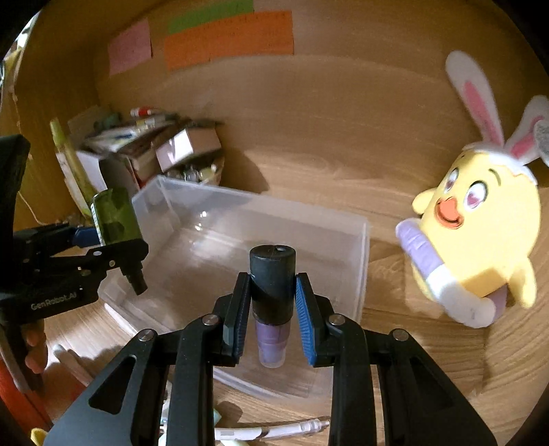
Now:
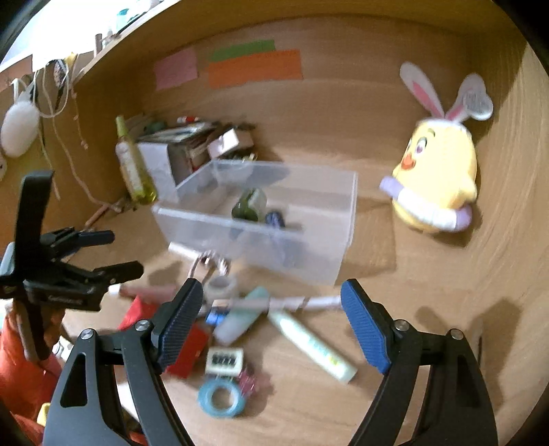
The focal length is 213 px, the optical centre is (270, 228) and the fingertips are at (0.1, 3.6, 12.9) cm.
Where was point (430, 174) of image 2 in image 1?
[480, 248]
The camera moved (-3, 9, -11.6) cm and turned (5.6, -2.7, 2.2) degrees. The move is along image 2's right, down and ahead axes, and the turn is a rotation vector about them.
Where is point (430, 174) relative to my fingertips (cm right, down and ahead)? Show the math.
Same point in image 1: (480, 248)
Lens distortion: too large to triangulate
Depth ≈ 21.3 cm
Right of the camera ≈ 20.8 cm
Down from the camera ≈ -7.0 cm
Offset = (right, down, depth) - fingertips = (20.8, -7.0, 21.3) - (0.1, 3.6, 12.9) = (20.7, -10.6, 8.4) cm
Would the fingertips close on that exact spot? no
